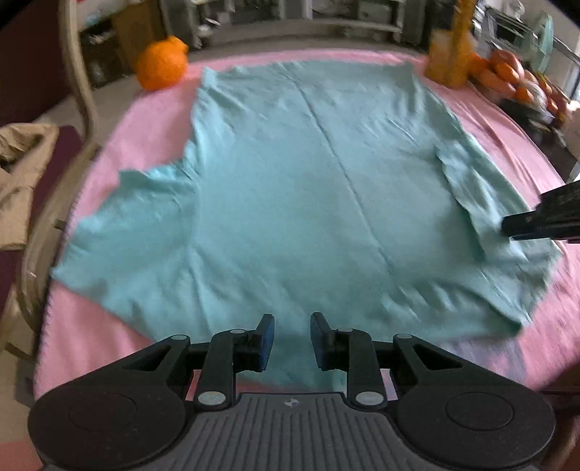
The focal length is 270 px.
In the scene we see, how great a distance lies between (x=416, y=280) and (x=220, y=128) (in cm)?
26.1

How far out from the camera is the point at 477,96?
0.380 meters

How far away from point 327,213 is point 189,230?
0.368 feet

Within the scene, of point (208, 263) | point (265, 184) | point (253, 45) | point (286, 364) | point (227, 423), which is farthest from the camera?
point (253, 45)

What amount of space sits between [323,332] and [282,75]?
0.418 metres

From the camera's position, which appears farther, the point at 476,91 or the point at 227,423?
the point at 476,91

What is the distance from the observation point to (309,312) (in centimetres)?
16.9

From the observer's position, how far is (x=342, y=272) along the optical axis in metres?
0.185

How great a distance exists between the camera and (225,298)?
0.175 m

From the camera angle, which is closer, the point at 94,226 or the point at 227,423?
the point at 227,423

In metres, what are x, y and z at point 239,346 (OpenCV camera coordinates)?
(-0.019, 0.041, 0.092)

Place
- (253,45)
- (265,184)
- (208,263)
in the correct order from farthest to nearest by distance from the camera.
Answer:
1. (253,45)
2. (265,184)
3. (208,263)

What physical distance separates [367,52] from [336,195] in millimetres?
460

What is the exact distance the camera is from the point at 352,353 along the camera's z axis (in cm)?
8.1

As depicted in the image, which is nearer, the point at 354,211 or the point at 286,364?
the point at 286,364

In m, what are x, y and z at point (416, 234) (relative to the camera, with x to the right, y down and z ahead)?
(0.102, -0.002, 0.201)

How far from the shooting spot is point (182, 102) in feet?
1.179

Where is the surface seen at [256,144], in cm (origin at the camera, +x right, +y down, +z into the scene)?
(-3.5, -9.6, 27.2)

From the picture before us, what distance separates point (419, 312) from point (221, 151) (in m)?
0.236

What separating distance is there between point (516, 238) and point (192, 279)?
0.248 metres

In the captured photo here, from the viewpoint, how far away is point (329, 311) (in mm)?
169

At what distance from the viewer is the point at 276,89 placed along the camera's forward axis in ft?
1.172

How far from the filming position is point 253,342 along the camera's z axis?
97 mm
